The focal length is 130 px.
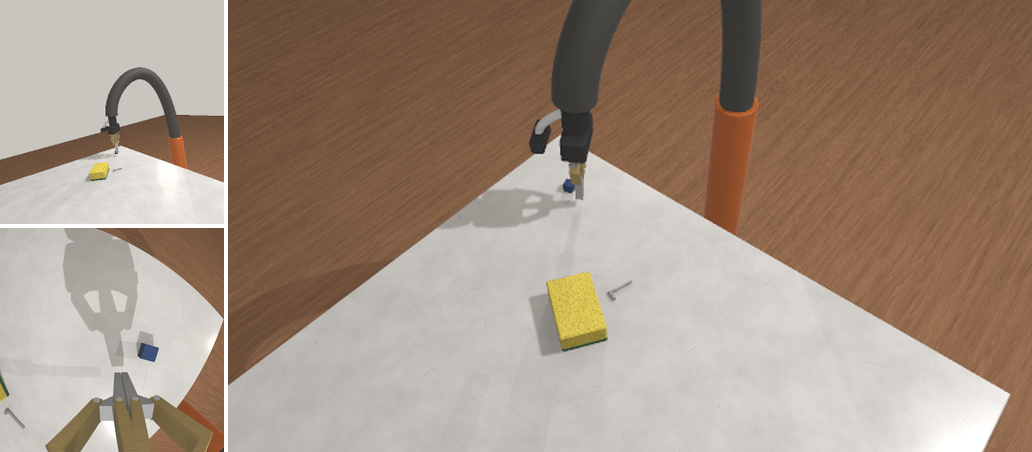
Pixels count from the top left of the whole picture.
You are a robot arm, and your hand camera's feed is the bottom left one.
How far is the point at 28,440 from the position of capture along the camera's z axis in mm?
160

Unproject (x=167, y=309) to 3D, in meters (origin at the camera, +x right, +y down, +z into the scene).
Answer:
(0.073, -0.041, 0.157)

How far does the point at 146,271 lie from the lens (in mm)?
154

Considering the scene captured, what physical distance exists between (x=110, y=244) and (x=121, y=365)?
0.553 ft

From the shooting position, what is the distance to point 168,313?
0.158 metres

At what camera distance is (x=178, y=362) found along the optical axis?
6.37 inches

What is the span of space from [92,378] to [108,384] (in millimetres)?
21

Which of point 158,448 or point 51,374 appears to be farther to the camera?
point 158,448

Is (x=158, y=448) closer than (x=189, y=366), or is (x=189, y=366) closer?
(x=189, y=366)

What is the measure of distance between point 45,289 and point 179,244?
130.4 cm

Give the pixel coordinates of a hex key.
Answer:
[14, 417]

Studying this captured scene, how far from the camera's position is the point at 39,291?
14.9 cm

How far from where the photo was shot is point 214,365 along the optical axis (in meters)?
0.935

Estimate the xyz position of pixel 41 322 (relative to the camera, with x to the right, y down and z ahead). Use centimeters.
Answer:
(-9.2, -2.3, 15.2)

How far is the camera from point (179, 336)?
160 mm

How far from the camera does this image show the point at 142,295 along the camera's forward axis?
0.155m

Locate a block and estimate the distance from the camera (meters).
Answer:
(147, 352), 0.141 meters

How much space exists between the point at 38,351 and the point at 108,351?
0.094 metres
